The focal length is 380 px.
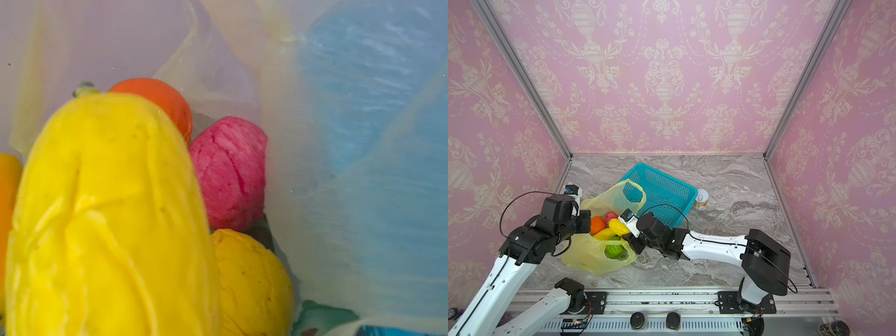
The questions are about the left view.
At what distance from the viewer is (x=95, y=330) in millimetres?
54

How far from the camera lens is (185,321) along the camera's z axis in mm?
63

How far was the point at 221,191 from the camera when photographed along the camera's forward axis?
234 millimetres

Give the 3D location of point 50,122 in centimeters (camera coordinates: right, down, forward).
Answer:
(-3.7, -0.9, 7.7)

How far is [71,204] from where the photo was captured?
0.063 meters

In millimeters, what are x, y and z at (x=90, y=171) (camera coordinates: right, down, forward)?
(-25, 0, 67)

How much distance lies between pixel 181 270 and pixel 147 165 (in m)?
0.020

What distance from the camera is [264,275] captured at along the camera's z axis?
0.203m

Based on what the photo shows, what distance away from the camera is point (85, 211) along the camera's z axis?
0.062 metres

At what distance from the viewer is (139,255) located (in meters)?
0.062

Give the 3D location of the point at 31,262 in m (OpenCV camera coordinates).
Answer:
(-0.033, 0.015, 0.059)

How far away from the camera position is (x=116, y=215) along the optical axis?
63mm

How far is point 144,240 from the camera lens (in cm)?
6.4
